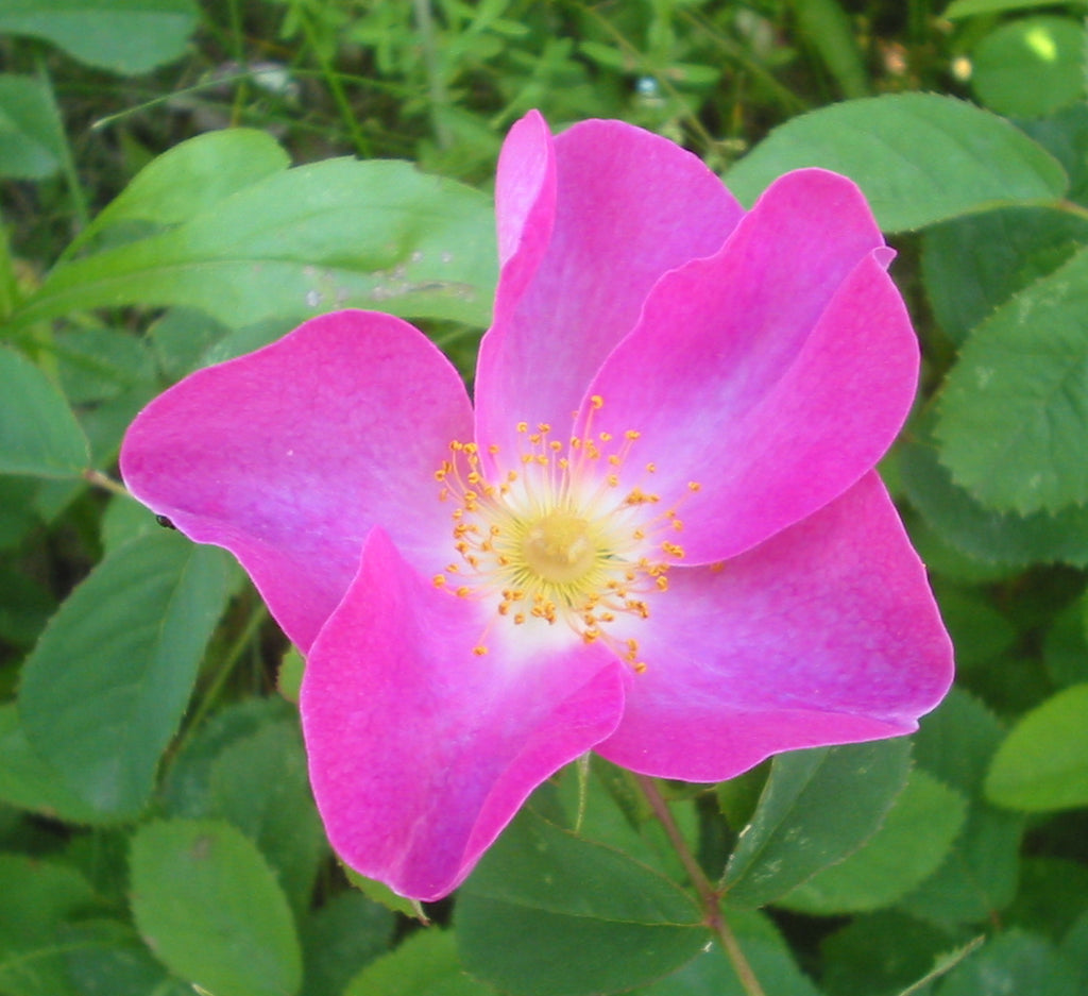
<question>What's the range from the camera to the green leaf at (302, 251)? Use a full sentence.</question>
<answer>In this image, the depth of the green leaf at (302, 251) is roughly 16.2 centimeters.</answer>
